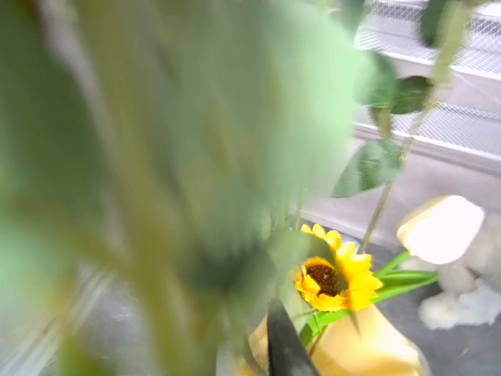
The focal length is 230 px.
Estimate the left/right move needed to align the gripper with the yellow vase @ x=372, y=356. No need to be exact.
right by 11 centimeters
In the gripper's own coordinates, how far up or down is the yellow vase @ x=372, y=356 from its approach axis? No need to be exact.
down by 12 centimeters
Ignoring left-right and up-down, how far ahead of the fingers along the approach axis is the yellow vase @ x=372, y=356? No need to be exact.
~5 centimeters
